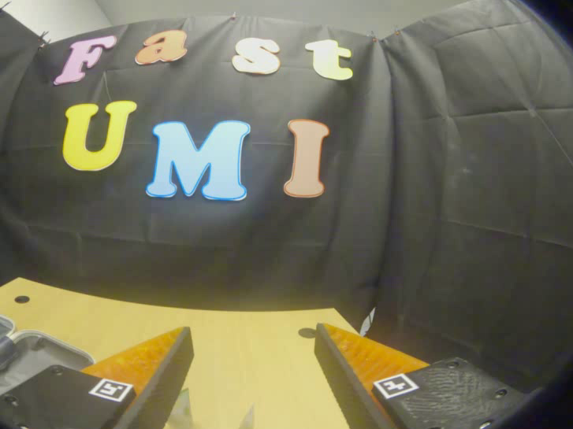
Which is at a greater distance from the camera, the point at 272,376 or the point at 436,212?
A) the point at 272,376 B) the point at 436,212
B
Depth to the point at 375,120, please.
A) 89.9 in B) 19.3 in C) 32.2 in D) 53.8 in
C
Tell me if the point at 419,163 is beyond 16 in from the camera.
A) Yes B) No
A
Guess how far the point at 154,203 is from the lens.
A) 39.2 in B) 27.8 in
B
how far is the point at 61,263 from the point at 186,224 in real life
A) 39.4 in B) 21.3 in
B
